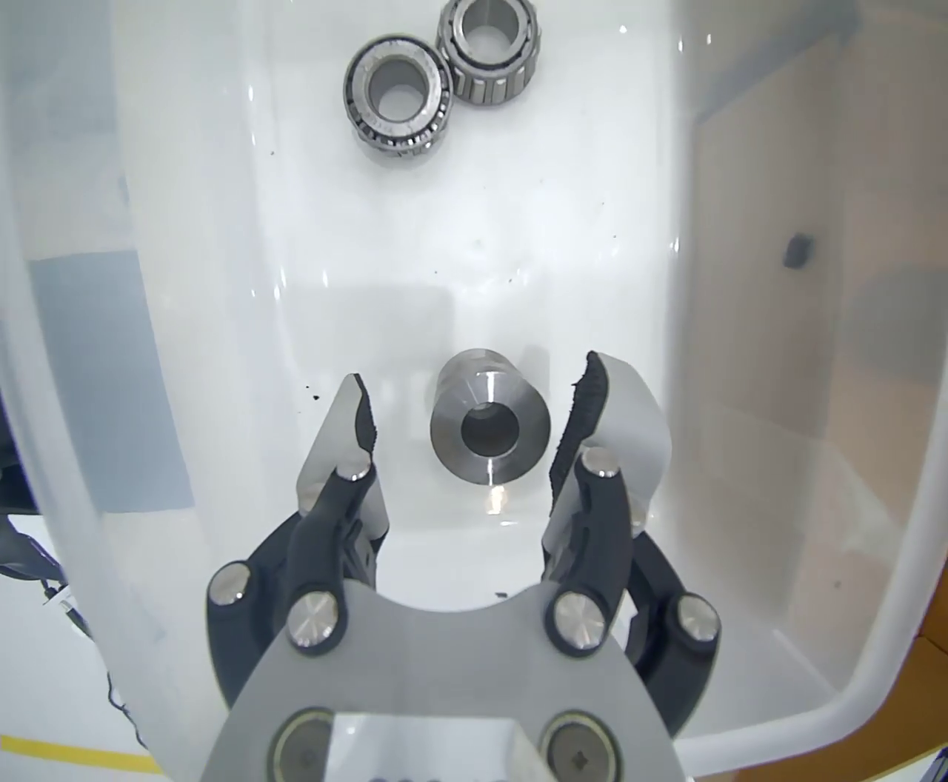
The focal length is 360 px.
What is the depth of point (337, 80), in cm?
13.0
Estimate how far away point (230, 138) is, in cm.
13.0
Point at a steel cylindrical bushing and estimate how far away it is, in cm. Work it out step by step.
Position in the image: (489, 424)
Edge pixels: (434, 408), (549, 428)
Span in the image = sqrt((549 - 434)^2 + (428 - 408)^2) = 117 px
Real span: about 3.7 cm
Distance = focal length * real span / span in the image = 360 * 3.7 / 117 = 11.4 cm
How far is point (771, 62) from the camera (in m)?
0.091
